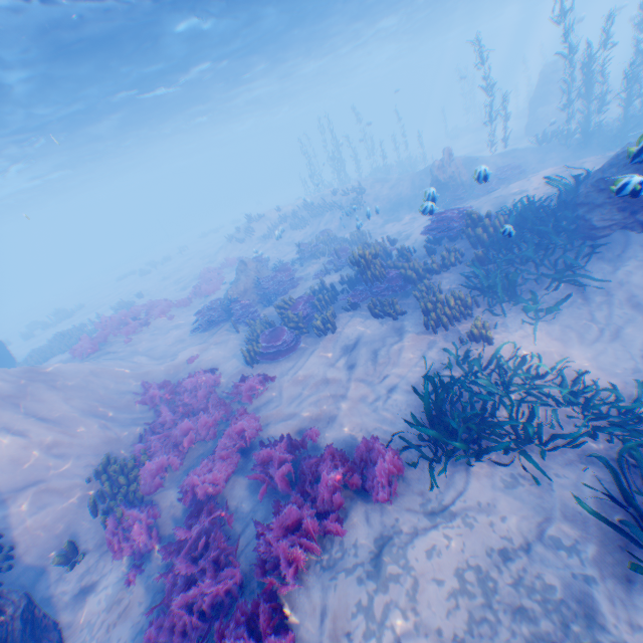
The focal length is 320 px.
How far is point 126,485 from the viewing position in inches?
304

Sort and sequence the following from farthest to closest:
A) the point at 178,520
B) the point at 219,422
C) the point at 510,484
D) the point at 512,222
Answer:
the point at 512,222, the point at 219,422, the point at 178,520, the point at 510,484

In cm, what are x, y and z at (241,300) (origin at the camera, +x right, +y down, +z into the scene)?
(-385, -99, 1552)

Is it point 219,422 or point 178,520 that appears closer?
point 178,520

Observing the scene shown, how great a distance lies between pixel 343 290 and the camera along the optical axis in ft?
43.5

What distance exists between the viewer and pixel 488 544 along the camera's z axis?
445cm

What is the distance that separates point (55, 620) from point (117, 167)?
5466 centimetres

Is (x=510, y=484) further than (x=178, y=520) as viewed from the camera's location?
No

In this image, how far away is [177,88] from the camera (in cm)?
2447

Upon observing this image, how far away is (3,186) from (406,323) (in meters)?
42.1

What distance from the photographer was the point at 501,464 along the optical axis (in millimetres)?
5531

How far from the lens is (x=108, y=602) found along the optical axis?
19.9 ft

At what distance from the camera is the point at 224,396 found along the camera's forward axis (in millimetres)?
10625

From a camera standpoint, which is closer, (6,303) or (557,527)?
(557,527)

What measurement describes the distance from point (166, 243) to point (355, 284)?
187 feet

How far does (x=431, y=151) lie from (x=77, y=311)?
43835 mm

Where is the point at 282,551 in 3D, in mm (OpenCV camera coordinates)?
(-589, 3495, 4895)

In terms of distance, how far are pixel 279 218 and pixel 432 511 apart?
25.8 metres

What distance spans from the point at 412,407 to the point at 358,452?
192cm

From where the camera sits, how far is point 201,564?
5.40m

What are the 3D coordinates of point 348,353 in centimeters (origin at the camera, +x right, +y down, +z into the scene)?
(83, 99, 1003)

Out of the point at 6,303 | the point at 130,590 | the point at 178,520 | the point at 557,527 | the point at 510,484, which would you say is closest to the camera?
the point at 557,527

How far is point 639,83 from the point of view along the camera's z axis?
16.5m
